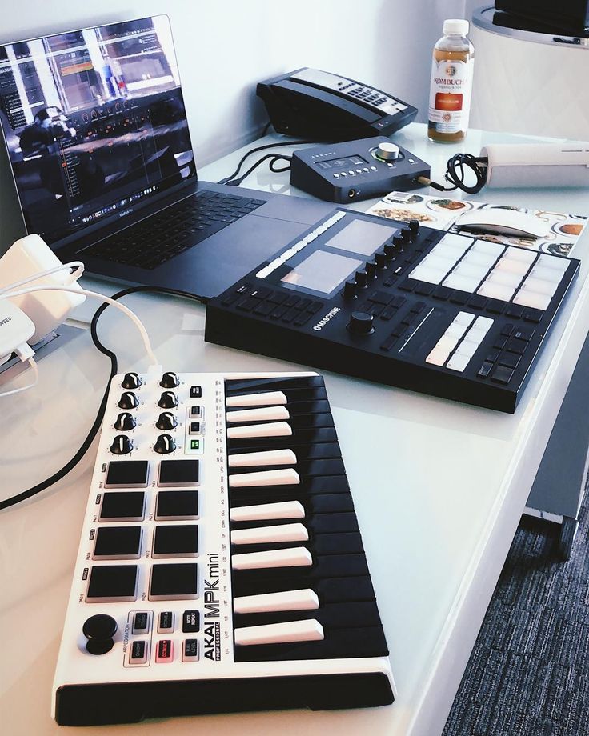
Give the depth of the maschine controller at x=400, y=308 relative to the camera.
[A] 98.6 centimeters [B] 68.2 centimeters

[A] 98.6 centimeters

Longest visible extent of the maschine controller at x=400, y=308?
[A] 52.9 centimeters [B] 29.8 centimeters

[B] 29.8 centimeters

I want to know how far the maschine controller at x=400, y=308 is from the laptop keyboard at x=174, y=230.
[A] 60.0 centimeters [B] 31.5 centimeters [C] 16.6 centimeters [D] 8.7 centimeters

[B] 31.5 centimeters

